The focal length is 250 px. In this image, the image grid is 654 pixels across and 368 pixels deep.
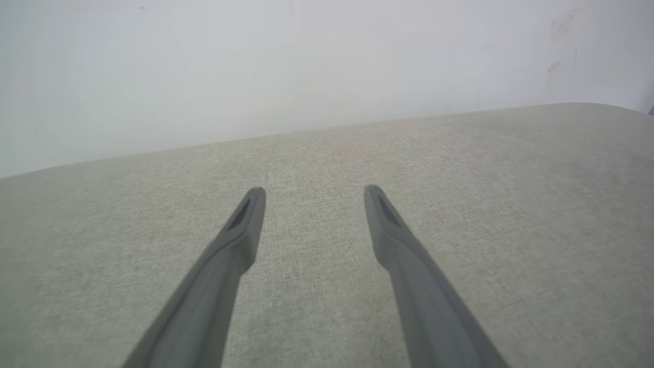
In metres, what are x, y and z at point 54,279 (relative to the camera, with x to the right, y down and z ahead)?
(-0.178, 0.068, 0.151)

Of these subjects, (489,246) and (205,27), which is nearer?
(489,246)

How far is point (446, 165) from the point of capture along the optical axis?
0.803 feet

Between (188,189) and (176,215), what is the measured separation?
0.038 m

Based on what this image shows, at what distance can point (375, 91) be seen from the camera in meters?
0.523

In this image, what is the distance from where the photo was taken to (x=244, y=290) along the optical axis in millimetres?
143

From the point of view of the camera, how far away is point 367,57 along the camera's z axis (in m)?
0.484

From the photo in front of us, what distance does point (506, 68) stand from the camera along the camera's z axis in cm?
55.5

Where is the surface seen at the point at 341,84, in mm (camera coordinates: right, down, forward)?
(30, -184, 502)

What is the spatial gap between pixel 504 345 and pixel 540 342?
19 millimetres

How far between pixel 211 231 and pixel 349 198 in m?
0.110

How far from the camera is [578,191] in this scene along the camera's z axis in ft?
0.668

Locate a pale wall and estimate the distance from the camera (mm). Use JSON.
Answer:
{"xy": [306, 67], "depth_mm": 472}

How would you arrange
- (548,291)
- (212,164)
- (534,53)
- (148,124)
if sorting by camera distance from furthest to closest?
(534,53), (148,124), (212,164), (548,291)

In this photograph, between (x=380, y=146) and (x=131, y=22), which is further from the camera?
(x=131, y=22)

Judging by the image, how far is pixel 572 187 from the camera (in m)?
0.208

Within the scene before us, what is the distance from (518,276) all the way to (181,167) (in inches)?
12.22

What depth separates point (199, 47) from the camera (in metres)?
0.421
